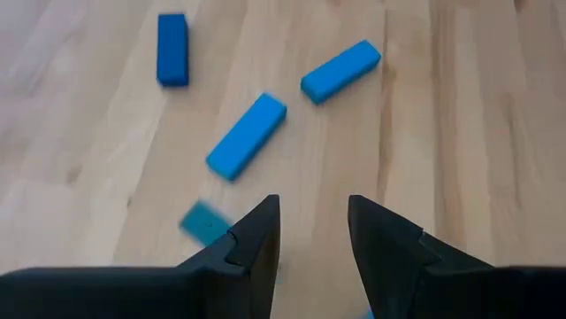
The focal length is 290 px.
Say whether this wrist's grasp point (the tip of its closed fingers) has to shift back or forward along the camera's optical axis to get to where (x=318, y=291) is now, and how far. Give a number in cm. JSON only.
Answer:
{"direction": "forward", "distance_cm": 9.4}

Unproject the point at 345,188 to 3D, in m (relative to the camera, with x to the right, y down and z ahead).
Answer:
(0.048, 0.021, 0.231)

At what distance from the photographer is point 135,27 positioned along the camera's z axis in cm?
27.2

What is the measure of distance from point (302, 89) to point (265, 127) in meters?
0.057

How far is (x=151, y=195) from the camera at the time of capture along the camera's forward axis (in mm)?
220

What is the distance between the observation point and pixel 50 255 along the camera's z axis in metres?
0.202

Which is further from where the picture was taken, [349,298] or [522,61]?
[522,61]

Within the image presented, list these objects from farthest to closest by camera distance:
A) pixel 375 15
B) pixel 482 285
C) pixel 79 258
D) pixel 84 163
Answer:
pixel 375 15 → pixel 84 163 → pixel 79 258 → pixel 482 285

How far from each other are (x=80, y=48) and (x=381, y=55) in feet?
0.927

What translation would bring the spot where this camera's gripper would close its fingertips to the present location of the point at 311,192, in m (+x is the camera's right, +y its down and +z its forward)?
(0.011, 0.005, 0.118)

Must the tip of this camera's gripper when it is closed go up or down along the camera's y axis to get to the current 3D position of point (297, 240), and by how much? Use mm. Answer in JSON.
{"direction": "down", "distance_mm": 40}

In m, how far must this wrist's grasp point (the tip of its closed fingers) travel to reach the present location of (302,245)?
0.113

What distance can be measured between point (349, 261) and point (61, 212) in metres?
0.218

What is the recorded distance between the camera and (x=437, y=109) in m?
0.260

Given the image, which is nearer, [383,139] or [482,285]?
[482,285]

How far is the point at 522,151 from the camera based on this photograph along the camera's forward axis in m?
0.251

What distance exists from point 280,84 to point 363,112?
0.079 metres

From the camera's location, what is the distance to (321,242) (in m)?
0.216

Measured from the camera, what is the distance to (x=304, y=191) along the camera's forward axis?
0.228 metres

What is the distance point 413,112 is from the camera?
25.8cm

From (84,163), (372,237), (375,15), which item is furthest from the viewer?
(375,15)

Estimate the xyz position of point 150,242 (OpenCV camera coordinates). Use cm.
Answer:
(-9.8, 5.9, 20.9)

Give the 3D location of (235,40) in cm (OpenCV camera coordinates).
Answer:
(-4.7, -11.6, 27.3)

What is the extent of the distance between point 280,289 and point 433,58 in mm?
255

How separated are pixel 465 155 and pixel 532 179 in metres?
0.060

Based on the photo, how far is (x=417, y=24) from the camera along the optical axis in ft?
0.961

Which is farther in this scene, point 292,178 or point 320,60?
point 320,60
